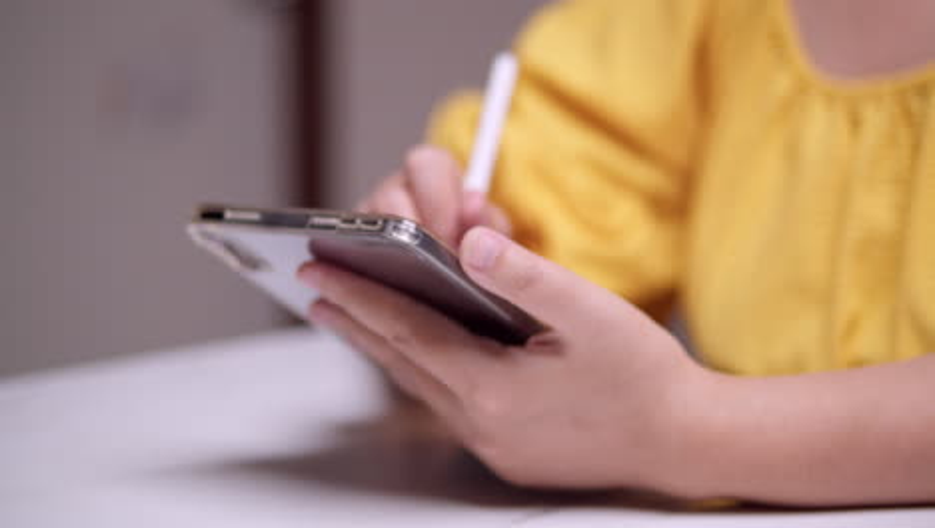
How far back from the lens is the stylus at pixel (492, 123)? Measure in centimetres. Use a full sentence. The distance from the camera to the stylus at pixel (492, 123) is 69.9 cm.
